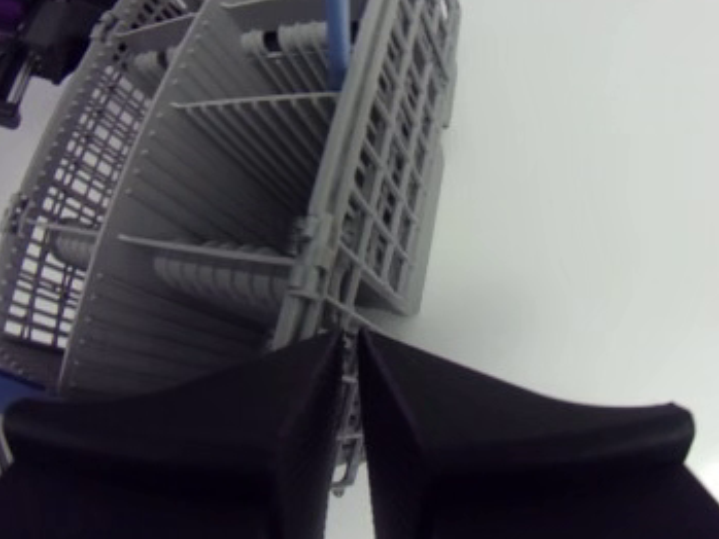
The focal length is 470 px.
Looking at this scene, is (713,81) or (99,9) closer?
(713,81)

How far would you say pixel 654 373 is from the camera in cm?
16.8

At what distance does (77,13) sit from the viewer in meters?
0.21

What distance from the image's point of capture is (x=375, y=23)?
0.14 m

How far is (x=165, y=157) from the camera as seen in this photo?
0.15 meters

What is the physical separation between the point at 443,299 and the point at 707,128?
0.544 feet

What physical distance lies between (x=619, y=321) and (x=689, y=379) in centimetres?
4.3

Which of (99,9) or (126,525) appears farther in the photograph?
(99,9)

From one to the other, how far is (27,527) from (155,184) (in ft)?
0.45

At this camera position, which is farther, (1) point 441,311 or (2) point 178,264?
(1) point 441,311

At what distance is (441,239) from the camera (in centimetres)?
22.0

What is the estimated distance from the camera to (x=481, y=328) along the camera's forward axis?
0.20 meters

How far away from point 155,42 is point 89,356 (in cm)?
15.5

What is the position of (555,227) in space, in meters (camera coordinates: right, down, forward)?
(0.090, -0.018, 0.202)

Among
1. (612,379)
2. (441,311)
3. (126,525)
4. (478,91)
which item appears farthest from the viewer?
(478,91)

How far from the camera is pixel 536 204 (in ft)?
0.68

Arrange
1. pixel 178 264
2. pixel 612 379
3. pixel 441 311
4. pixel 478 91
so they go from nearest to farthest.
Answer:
pixel 178 264 < pixel 612 379 < pixel 441 311 < pixel 478 91

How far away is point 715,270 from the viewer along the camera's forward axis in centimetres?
16.8

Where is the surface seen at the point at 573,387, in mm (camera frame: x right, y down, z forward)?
(90, 52, 180)

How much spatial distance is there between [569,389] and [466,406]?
14.8cm

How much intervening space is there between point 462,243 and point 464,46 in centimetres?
12.4

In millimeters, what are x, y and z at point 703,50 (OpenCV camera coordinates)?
(201, -120, 195)

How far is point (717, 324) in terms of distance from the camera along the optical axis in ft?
0.53
